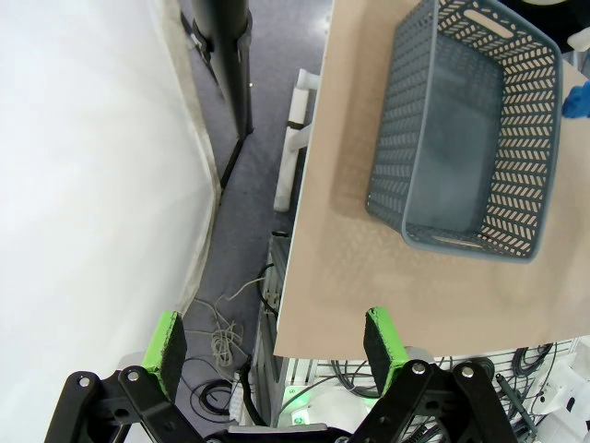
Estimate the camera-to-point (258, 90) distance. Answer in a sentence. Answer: The distance from the camera to point (258, 90) is 1217 millimetres.
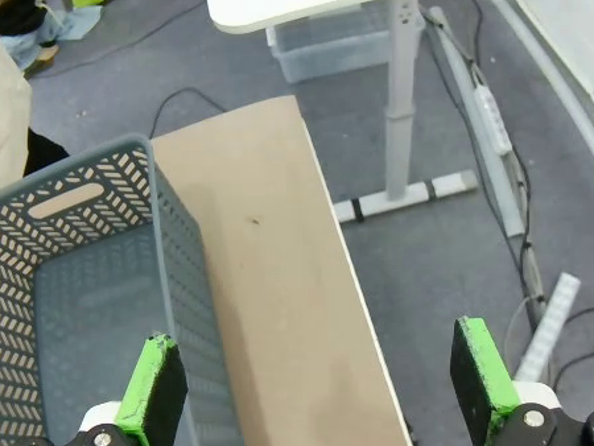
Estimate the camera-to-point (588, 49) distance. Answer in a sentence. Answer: The distance from the camera to point (588, 49) is 1300 millimetres.
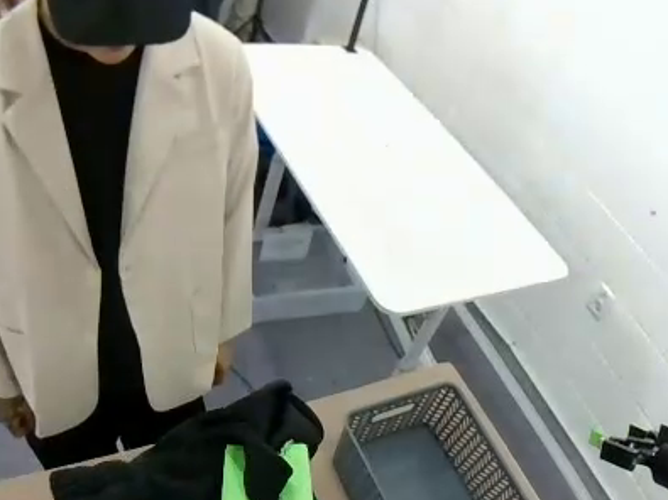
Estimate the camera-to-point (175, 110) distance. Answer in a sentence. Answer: The distance from the camera to point (175, 110) is 686 millimetres.
